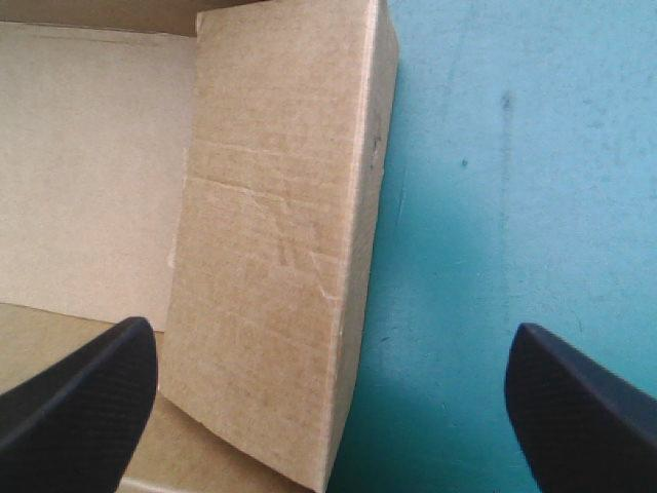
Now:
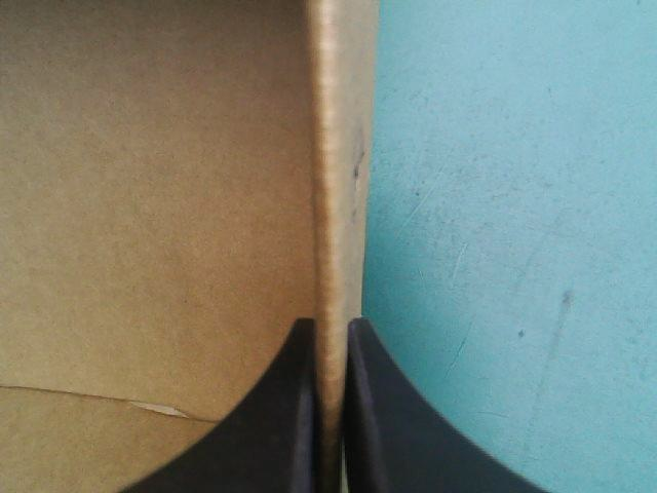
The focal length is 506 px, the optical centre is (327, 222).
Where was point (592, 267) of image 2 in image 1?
[528, 53]
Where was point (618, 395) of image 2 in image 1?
[594, 194]
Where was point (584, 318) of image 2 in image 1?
[533, 119]
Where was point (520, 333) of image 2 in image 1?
[464, 162]
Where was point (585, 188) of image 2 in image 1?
out of view
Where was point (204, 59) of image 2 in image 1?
out of view
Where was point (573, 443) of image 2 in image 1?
[555, 265]
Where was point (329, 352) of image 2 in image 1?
moved
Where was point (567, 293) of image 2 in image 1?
[505, 95]
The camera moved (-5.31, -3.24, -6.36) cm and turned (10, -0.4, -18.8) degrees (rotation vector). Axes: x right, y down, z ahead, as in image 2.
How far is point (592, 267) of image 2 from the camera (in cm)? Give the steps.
In image 1: (528, 53)
Lens distortion: small
Without the rotation = (528, 53) rotated by (-10, 0.4, 18.8) degrees = (554, 216)
Shift in y = 216 − 267 = -51 px
Pixels from centre = 216 − 222 = -6 px
Depth = (focal length × move down − pixels from centre × move ahead) ÷ shift = (506 × (-3.24) − (-6) × (-6.36)) ÷ (-51) = (-1639.44 − 38.16) ÷ (-51) = -1677.6 ÷ (-51) = 32.9 cm
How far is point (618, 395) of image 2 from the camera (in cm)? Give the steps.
In image 1: (594, 194)
Lens distortion: small
Without the rotation = (594, 194) rotated by (-10, 0.4, 18.8) degrees = (584, 372)
Shift in x = 584 − 618 = -34 px
Pixels from centre = 584 − 327 = 257 px
Depth = (focal length × move right − pixels from centre × move ahead) ÷ shift = (506 × (-5.31) − 257 × (-6.36)) ÷ (-34) = (-2686.86 − (-1634.52)) ÷ (-34) = -1052.34 ÷ (-34) = 31.0 cm
